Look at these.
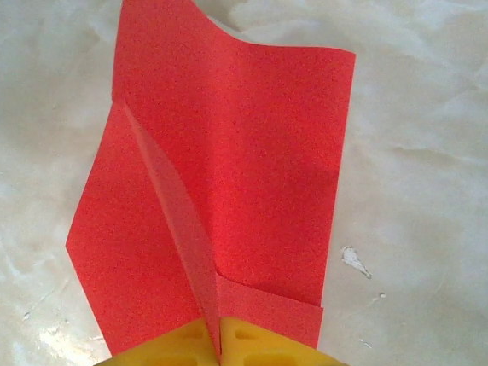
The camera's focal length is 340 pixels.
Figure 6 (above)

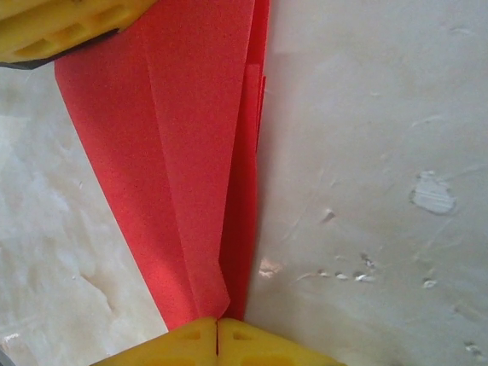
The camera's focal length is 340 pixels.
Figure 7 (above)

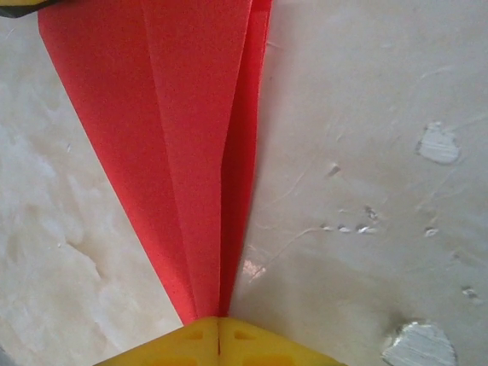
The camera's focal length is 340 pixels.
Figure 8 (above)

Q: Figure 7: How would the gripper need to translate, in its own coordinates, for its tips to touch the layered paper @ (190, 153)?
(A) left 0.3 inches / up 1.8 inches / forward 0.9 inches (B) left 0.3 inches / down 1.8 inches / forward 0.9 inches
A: A
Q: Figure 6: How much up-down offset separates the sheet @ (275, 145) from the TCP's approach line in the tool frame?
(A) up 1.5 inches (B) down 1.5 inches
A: A
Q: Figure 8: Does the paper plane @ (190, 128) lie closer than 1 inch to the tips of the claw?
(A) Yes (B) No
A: B
